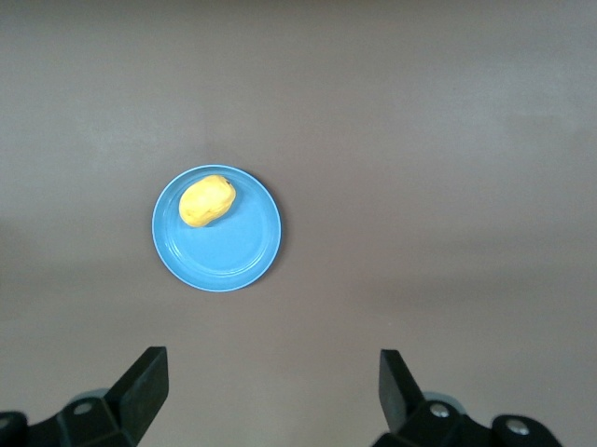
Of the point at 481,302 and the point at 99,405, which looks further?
the point at 481,302

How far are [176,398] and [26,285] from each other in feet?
1.029

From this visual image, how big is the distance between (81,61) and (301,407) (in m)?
0.659

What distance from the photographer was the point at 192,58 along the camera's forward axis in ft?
1.773

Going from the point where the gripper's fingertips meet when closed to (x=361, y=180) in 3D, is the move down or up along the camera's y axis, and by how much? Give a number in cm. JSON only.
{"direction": "up", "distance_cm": 13.0}

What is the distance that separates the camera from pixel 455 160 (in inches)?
21.89

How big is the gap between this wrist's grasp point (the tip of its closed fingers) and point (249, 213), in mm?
416

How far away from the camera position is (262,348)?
0.603 meters

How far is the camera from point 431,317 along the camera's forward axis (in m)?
0.590

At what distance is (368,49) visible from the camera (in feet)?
1.757

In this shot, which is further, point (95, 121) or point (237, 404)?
point (237, 404)

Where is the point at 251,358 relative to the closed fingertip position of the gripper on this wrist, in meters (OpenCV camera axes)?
(-0.072, 0.166, 0.442)

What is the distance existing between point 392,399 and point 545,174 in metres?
0.571

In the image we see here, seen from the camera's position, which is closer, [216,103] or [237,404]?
[216,103]

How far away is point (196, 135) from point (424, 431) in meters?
0.537

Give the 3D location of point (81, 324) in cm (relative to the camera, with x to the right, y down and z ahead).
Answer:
(-36.9, 16.8, 60.2)

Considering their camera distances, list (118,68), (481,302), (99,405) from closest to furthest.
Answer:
(99,405) → (118,68) → (481,302)

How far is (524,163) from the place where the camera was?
555mm

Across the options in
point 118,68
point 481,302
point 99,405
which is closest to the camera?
point 99,405

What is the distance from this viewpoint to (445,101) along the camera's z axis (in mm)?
544

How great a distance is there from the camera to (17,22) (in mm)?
538

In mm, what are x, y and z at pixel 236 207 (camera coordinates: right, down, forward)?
(-101, -28, 566)

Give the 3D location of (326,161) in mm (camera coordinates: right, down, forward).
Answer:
(40, -98, 559)

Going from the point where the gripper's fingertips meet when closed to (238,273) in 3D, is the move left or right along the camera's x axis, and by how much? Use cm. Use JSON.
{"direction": "left", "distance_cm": 8.9}

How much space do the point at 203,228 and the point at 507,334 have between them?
1.729 ft

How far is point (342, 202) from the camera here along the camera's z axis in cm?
56.7

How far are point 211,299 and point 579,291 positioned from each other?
0.601 m
